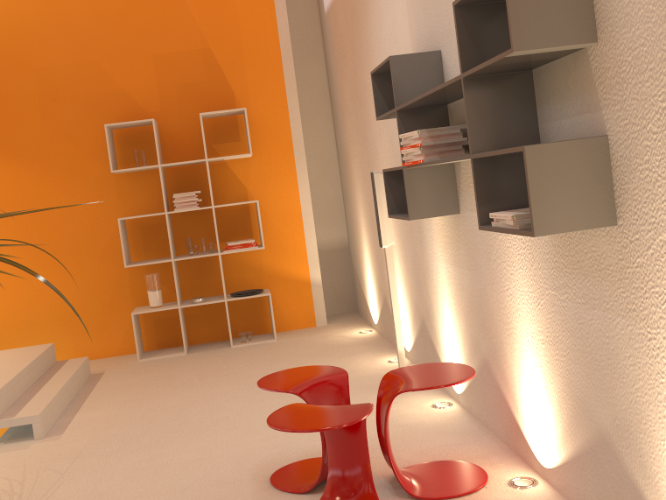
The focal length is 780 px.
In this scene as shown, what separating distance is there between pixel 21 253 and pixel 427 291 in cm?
387

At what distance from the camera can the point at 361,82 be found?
5716 millimetres

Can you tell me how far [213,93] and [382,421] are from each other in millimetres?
4317

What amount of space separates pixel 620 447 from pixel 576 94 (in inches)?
43.5

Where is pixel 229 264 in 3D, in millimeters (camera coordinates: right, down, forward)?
(-928, 125, 6945)

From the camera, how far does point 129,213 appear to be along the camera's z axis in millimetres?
6795

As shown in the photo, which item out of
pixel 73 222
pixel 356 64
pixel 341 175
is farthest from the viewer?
pixel 341 175

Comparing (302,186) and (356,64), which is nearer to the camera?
(356,64)

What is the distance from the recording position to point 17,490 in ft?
12.3

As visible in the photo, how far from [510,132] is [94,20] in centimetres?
502

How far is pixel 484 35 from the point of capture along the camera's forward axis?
2.67m

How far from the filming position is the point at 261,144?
6.91m

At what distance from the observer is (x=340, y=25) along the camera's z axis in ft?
20.5

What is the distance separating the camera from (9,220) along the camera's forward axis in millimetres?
6654

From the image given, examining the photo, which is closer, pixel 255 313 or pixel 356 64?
pixel 356 64

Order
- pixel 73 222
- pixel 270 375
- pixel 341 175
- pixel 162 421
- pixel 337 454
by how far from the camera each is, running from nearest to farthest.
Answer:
1. pixel 337 454
2. pixel 270 375
3. pixel 162 421
4. pixel 73 222
5. pixel 341 175

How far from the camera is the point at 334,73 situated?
687 cm

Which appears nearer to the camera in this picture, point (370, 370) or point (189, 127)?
point (370, 370)

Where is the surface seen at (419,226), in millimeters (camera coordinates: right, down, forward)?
(511, -140, 4603)

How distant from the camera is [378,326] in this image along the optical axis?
21.2 ft

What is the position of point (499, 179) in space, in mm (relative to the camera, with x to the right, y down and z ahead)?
(577, -244, 2712)

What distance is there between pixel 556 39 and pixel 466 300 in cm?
186

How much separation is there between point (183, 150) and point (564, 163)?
198 inches
